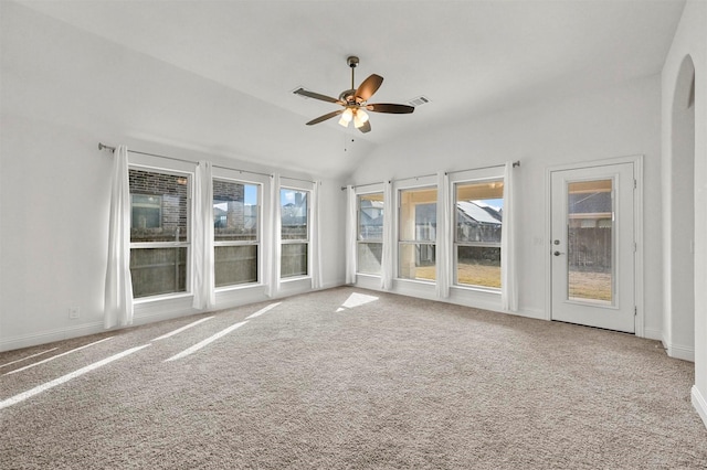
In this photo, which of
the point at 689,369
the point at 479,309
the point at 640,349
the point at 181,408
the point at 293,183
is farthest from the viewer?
the point at 293,183

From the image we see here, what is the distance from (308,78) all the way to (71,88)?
8.18 feet

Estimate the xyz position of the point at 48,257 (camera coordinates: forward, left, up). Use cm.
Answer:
(356, 338, -25)

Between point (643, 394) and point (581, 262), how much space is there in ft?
7.13

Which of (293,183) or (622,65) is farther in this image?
(293,183)

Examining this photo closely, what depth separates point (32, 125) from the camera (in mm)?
3447

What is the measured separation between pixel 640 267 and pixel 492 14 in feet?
11.1

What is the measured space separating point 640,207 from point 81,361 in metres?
6.25

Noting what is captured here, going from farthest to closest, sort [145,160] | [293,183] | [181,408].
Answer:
[293,183], [145,160], [181,408]

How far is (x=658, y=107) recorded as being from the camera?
377 centimetres

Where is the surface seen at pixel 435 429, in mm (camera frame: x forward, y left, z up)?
(2021, -517, -1224)

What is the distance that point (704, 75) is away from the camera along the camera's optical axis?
220 centimetres

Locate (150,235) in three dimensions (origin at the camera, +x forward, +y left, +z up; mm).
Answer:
(4535, 2855, -8)

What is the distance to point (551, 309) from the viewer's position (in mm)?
4477

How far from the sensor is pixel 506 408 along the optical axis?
88.9 inches

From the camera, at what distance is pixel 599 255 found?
4160 mm

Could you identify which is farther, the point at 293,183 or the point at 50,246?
the point at 293,183

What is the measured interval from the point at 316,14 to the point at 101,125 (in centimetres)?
296

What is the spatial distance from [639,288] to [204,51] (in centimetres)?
558

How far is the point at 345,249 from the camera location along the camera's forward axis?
7316 millimetres

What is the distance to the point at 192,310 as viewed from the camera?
15.8ft

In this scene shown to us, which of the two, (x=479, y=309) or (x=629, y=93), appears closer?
(x=629, y=93)

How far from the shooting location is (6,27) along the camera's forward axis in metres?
2.72
